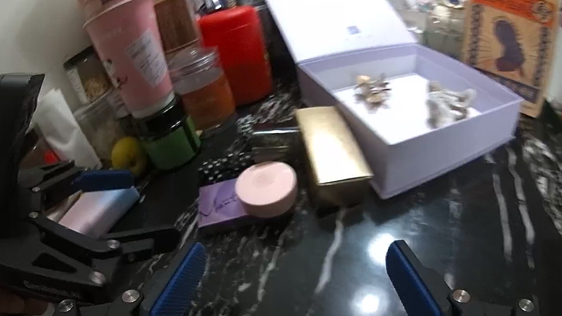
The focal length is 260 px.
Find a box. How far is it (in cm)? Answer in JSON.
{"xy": [341, 33], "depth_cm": 36.4}
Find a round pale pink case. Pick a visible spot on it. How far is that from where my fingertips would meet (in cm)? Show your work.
Where the fingertips would meet: pixel (298, 241), depth ≈ 12.9 cm
Round pale pink case: pixel (265, 189), depth ≈ 20.3 cm
Forward = object depth − fingertip depth = 20.3 − 12.9 = 7.4 cm
Right of the fingertips ≈ -2.6 cm
Down from the fingertips ≈ -2.1 cm
Total distance = √(forward² + right² + down²) = √(7.4² + (-2.6)² + (-2.1)²) = 8.1 cm
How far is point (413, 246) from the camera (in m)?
0.18
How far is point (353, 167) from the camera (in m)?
0.20
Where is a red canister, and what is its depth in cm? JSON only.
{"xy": [233, 29], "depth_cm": 31.7}
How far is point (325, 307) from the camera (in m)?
0.16
